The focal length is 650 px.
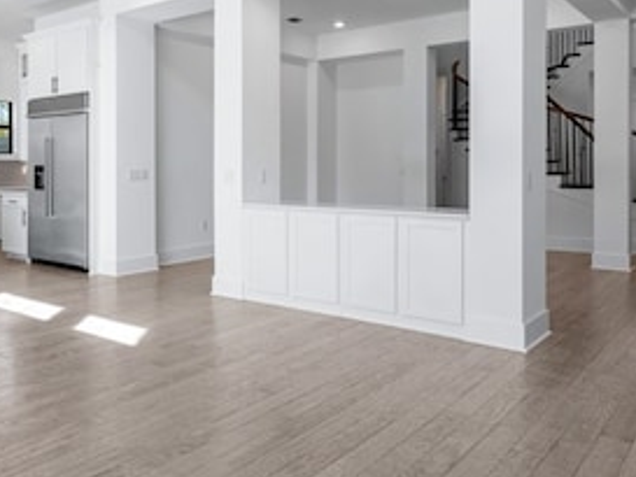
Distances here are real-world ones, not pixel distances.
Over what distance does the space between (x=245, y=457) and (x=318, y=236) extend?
9.37ft

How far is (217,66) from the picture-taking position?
5832mm

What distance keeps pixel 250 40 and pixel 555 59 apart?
22.8ft

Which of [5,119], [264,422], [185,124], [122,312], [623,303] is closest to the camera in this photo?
[264,422]

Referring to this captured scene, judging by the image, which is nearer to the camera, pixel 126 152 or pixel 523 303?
pixel 523 303

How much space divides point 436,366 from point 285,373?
3.04 feet

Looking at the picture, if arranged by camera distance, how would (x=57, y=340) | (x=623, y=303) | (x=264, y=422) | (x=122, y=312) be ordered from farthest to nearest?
(x=623, y=303) → (x=122, y=312) → (x=57, y=340) → (x=264, y=422)

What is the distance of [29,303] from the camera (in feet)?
17.3

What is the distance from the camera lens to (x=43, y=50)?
698 cm

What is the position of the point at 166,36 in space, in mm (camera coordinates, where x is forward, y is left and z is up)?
(7268, 1777, 2388)

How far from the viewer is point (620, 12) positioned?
27.1 feet

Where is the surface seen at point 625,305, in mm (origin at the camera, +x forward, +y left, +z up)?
(6378, -2450, -519)

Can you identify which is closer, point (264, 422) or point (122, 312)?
point (264, 422)

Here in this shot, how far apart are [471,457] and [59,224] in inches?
216

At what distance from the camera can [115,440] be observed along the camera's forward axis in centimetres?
277

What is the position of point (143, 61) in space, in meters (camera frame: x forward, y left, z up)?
(6.83, 1.93, 1.97)

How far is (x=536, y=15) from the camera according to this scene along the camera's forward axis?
472 centimetres

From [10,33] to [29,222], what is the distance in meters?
3.42

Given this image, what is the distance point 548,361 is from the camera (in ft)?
14.7

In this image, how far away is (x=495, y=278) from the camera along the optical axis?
4740 mm

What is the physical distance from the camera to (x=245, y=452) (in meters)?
2.79

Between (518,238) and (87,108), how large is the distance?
448 centimetres
